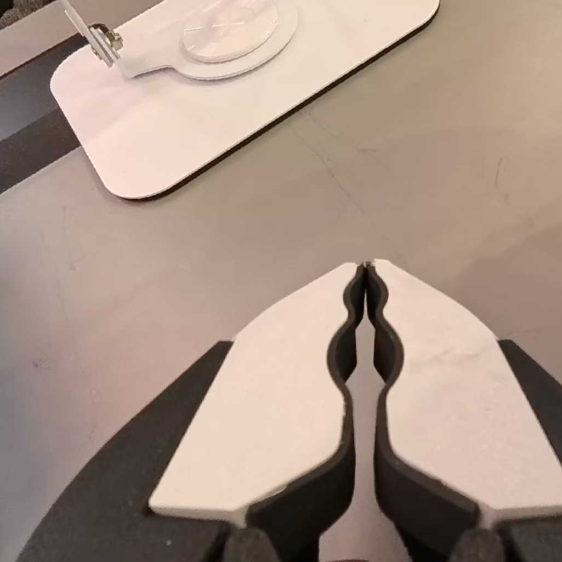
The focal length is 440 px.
**Question:** Would the point at x=388, y=88 be more than 0.1 meters from the camera in this shot? True or false?
**Answer:** true

**Question:** Would the point at x=195, y=521 be more than 0.05 meters from the camera in this shot? True or false?
**Answer:** true

**Question:** Would the point at x=23, y=420 be more than 0.09 meters from the camera in this shot? True or false?
**Answer:** true

